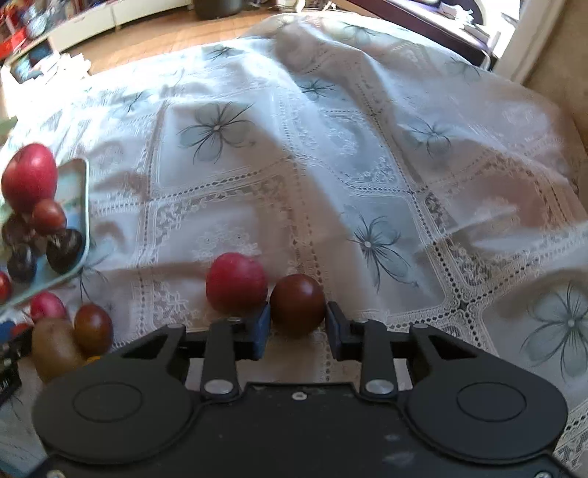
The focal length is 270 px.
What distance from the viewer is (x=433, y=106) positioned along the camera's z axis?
0.924 feet

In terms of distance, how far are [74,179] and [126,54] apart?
5.554 ft

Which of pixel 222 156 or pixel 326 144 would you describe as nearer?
pixel 222 156

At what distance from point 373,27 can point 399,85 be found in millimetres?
151

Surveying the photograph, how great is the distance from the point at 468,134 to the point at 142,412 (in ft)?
1.050

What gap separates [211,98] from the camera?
247 mm

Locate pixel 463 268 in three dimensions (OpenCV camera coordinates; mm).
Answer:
(126, 21, 187)

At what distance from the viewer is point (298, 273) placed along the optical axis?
18.4 centimetres

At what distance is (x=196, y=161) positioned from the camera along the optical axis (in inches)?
8.62

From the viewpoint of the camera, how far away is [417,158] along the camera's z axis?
0.845 feet

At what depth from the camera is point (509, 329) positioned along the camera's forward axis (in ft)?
0.468

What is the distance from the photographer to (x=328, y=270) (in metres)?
0.174

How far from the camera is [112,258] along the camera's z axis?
0.589 ft

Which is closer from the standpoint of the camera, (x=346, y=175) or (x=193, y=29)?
(x=346, y=175)

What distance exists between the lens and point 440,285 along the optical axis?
0.623ft

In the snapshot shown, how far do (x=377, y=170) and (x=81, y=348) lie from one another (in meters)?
0.293

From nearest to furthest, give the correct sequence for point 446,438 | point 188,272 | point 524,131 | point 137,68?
point 446,438 → point 188,272 → point 524,131 → point 137,68

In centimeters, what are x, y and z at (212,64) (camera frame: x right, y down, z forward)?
(-13.2, -26.2, 33.0)

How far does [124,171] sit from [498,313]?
1.111ft

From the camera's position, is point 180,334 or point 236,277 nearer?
point 180,334

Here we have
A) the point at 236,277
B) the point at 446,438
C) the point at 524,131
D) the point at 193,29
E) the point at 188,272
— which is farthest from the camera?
the point at 193,29

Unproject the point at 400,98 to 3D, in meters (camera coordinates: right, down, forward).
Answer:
(0.121, -0.177, 0.290)

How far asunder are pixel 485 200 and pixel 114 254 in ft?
1.043
